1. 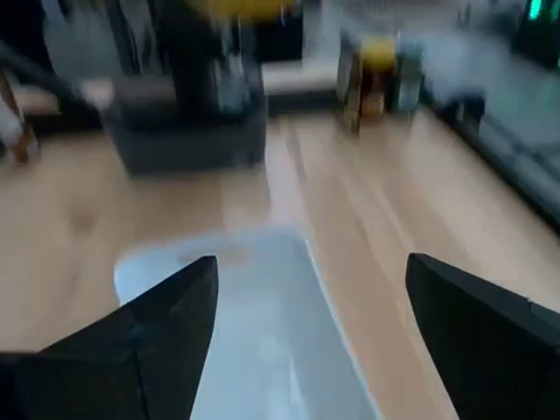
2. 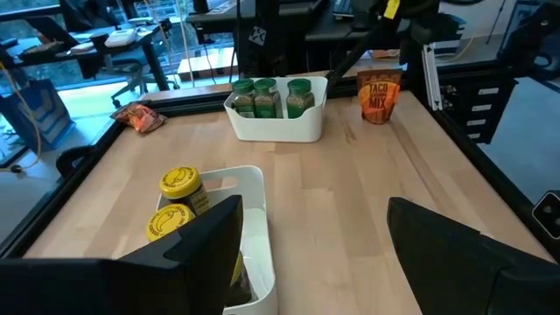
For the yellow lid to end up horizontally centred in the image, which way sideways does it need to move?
Right
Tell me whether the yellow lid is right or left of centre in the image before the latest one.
Right
